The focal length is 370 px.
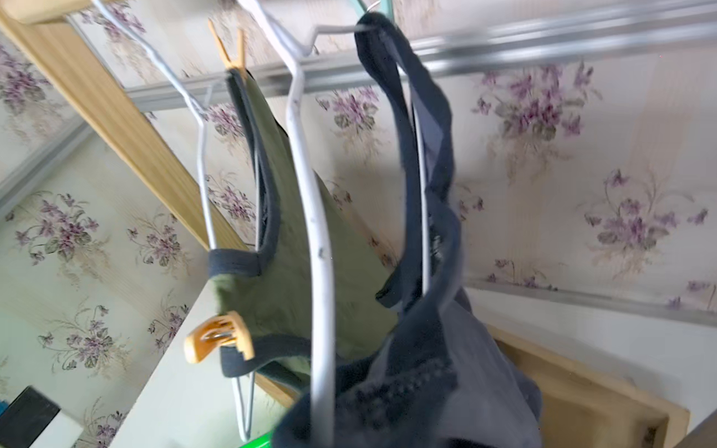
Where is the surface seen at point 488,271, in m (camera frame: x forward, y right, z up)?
(0.658, 0.213, -0.074)

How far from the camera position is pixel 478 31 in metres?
0.386

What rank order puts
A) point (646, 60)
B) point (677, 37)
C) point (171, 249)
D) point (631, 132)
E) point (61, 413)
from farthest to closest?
point (171, 249), point (631, 132), point (646, 60), point (677, 37), point (61, 413)

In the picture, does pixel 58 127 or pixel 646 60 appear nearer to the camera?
pixel 646 60

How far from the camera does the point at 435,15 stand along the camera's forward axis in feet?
1.344

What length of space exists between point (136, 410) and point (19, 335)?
23.4 centimetres

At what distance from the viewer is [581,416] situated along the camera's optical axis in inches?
19.49

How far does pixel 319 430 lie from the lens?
0.071 metres

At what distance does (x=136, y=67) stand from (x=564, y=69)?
23.74 inches

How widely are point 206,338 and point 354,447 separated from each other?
5.46 inches

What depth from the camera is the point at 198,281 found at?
0.848 meters

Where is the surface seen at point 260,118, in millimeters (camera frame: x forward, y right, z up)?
(395, -107, 106)

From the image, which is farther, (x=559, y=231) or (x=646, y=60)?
(x=559, y=231)

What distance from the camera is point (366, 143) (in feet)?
1.826

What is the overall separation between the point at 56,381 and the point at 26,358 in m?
0.068

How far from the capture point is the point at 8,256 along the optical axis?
508mm

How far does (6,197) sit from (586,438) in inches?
32.27

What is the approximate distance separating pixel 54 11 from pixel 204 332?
0.862 feet

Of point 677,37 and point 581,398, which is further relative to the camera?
point 581,398

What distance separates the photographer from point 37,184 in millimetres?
537

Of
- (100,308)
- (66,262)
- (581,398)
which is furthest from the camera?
(100,308)

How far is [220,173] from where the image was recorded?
0.719 m

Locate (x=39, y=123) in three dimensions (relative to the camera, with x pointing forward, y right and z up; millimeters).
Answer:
(530, -502, 148)
